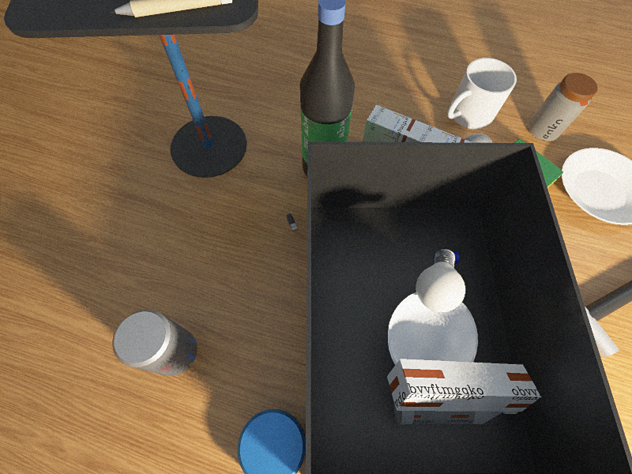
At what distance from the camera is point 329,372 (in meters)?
0.53

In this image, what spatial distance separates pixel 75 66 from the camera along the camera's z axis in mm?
777

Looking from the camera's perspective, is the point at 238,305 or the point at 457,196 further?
the point at 457,196

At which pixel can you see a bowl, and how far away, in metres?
(431, 332), 0.506 metres

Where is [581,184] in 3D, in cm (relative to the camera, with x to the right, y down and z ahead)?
(47.7, -9.4, 66.6)

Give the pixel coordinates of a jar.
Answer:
[562, 106]

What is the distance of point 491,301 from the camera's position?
1.882 feet

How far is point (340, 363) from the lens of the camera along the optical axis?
53.2cm

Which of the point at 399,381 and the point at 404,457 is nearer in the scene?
the point at 399,381

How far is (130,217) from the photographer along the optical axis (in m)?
0.63

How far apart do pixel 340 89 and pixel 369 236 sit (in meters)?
0.24

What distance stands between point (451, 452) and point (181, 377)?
0.38 m

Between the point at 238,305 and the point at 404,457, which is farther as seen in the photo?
the point at 238,305

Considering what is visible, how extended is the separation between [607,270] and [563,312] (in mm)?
257

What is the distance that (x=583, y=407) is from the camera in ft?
1.30

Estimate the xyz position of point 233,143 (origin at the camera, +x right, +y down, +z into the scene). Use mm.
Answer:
(-153, -173, 689)

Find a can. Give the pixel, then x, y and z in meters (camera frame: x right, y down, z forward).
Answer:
(272, 444), at (-0.054, 0.256, 0.460)

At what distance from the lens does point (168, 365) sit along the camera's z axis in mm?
461

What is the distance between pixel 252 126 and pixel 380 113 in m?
0.25

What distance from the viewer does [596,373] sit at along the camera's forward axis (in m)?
0.38
